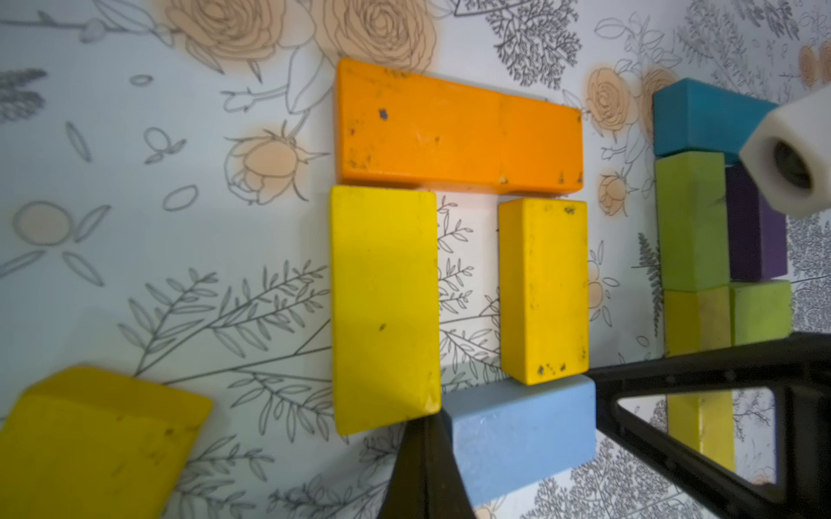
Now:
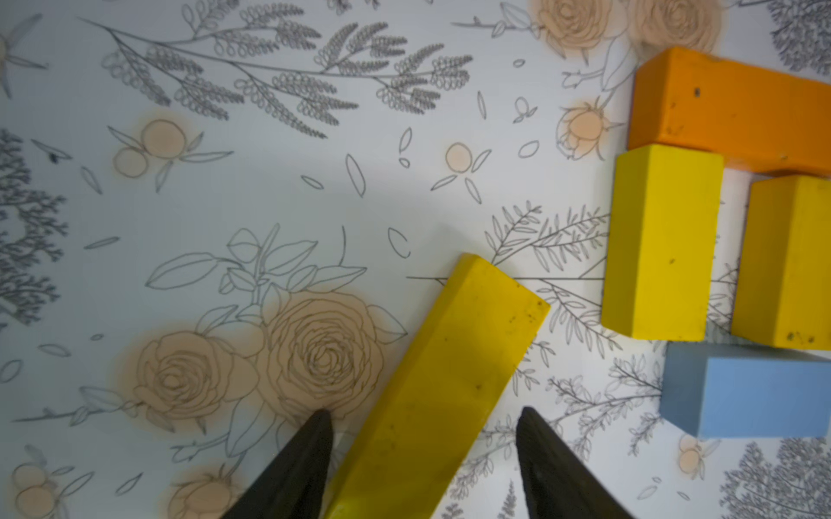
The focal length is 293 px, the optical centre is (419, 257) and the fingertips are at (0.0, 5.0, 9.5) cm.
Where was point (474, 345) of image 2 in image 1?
out of view
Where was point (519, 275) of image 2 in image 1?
[191, 373]
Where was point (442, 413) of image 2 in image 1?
out of view
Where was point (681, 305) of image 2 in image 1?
[405, 373]
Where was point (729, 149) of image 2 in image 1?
[438, 177]
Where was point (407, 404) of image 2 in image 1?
out of view
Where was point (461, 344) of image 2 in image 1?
out of view
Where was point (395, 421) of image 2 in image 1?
out of view
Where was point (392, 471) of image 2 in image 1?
out of view
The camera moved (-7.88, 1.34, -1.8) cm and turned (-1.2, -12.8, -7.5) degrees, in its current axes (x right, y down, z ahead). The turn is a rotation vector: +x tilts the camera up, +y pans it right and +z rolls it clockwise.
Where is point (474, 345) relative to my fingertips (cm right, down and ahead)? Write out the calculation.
Same point in image 1: out of view, so can't triangulate
Depth ≈ 8.9 cm
Right of the camera ≈ 1.7 cm
Down from the camera ≈ 2.5 cm
From the fingertips = (right, down, depth) − fingertips = (1.7, 2.5, 8.9) − (0.0, 5.0, 9.5) = (1.7, -2.5, -0.6) cm
Between the fingers? no
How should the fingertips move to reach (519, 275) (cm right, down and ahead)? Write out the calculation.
Same point in image 1: (191, 373)
Lens distortion: small
Without the rotation = (191, 373) rotated by (1.2, 12.8, 7.5) degrees = (272, 329)
Shift in x = 272 − 519 = -247 px
Pixels from centre = 272 − 419 = -147 px
Depth = (focal length × move right − pixels from centre × move ahead) / shift = (293 × (-7.88) − (-147) × (-1.8)) / (-247) = (-2308.84 − 264.6) / (-247) = -2573.44 / (-247) = 10.4 cm
Right of the camera = (x − centre x) × depth / focal length = (519 − 419) × 10.4 / 293 = 3.5 cm
Down from the camera = (y − centre y) × depth / focal length = (275 − 257) × 10.4 / 293 = 0.6 cm
From the fingertips = (right, down, depth) − fingertips = (3.5, 0.6, 10.4) − (0.0, 5.0, 9.5) = (3.5, -4.4, 0.9) cm
Between the fingers? no
